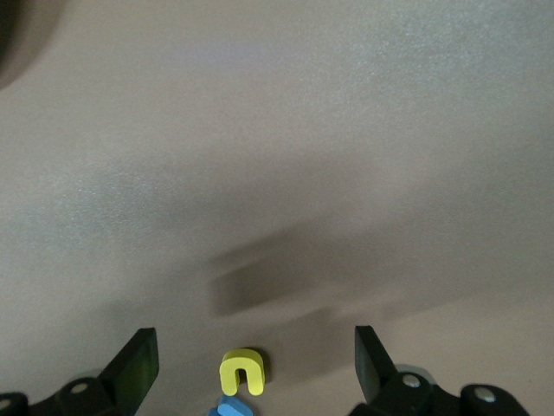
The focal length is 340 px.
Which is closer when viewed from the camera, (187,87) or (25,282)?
(187,87)

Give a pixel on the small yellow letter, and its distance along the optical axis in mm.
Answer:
(228, 374), 180 mm

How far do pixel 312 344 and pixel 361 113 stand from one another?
12.1 cm

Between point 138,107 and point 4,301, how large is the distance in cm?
13.7

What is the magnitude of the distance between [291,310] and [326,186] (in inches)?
2.67

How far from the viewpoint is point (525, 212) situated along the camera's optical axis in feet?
0.512

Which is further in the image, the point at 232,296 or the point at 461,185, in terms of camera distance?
the point at 232,296

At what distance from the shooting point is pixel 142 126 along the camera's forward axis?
16.0cm

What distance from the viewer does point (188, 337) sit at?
18.4cm

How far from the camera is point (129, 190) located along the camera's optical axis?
16.8cm

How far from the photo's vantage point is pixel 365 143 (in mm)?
154

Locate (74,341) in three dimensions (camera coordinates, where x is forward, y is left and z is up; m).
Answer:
(0.190, 0.118, -0.075)

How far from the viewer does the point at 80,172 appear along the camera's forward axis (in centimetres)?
16.8

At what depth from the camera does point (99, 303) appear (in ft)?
0.602

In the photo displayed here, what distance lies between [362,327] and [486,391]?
0.055 metres

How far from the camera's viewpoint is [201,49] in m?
0.151

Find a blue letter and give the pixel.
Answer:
(230,407)

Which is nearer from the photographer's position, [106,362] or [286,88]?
[286,88]

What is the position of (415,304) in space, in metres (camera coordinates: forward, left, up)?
(0.170, -0.069, -0.049)
